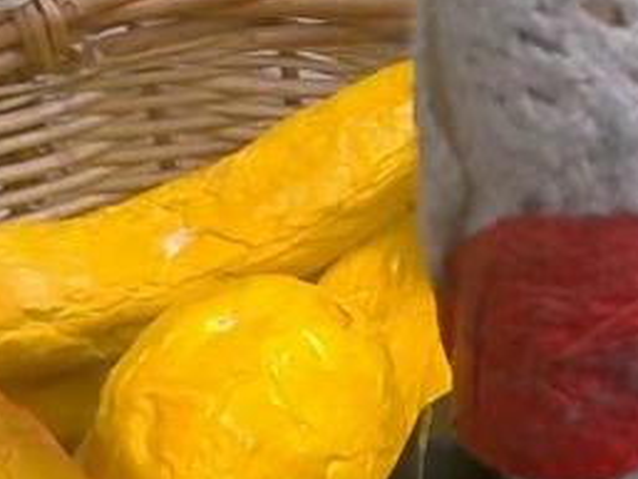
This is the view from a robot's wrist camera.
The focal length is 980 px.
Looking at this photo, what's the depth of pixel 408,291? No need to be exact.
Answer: 0.21m.
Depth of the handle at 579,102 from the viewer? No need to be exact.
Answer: 0.06m.
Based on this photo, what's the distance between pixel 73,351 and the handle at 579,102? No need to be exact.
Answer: 0.16m.
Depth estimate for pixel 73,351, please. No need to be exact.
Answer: 0.20m.
